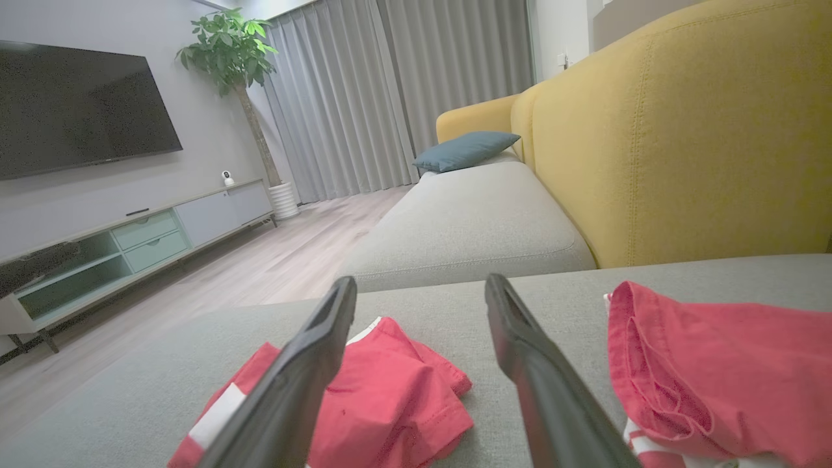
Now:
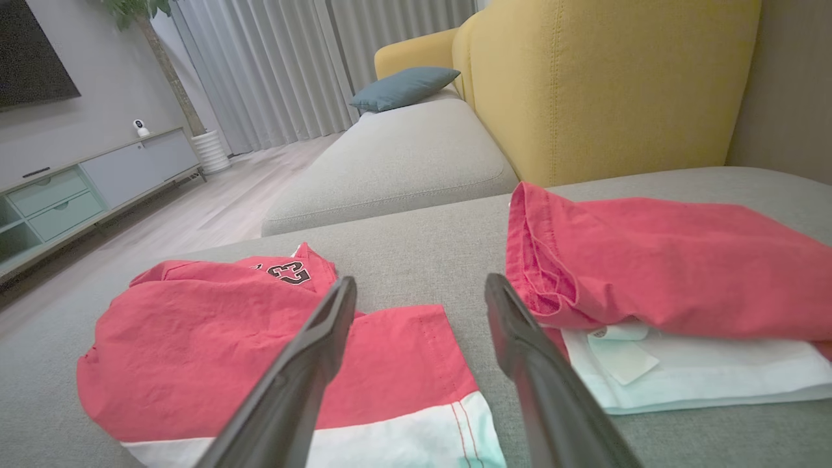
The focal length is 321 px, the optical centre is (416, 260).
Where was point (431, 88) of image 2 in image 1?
[492, 151]
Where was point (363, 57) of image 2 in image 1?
[424, 120]
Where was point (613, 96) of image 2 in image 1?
[700, 177]
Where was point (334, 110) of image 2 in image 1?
[395, 167]
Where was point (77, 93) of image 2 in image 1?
[179, 147]
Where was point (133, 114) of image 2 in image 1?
[222, 166]
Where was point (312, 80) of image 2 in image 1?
[378, 140]
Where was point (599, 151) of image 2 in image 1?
[684, 230]
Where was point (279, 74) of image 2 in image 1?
[349, 135]
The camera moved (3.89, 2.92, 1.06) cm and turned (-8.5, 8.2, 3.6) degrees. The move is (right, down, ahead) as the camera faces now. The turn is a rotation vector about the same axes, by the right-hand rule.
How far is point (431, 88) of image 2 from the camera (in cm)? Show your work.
Same point in image 1: (492, 151)
Lens distortion: small
Without the rotation = (492, 151) rotated by (8.5, -8.2, -3.6) degrees = (439, 94)
Parallax in x = 439 - 431 = 8 px, too small to triangulate
Estimated depth ≈ 159.0 cm
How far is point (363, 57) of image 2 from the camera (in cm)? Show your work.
Same point in image 1: (424, 120)
Lens distortion: small
Without the rotation = (424, 120) rotated by (8.5, -8.2, -3.6) degrees = (365, 59)
Parallax in x = 365 - 363 = 2 px, too small to triangulate
Estimated depth ≈ 330.3 cm
